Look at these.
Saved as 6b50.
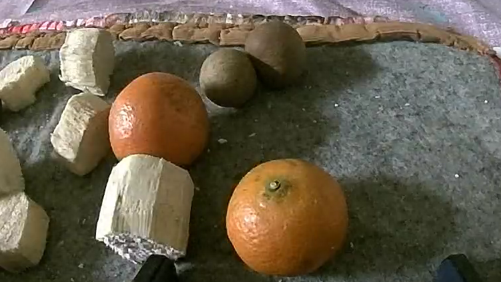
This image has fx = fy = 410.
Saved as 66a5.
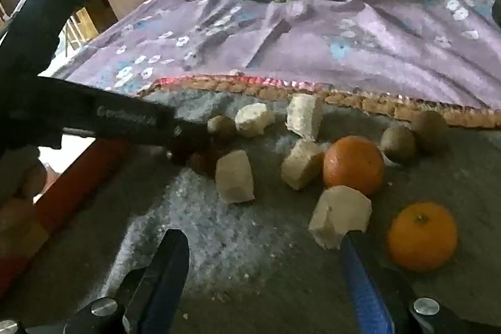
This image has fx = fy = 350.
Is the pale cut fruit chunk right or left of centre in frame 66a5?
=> right
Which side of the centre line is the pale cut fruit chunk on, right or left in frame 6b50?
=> left
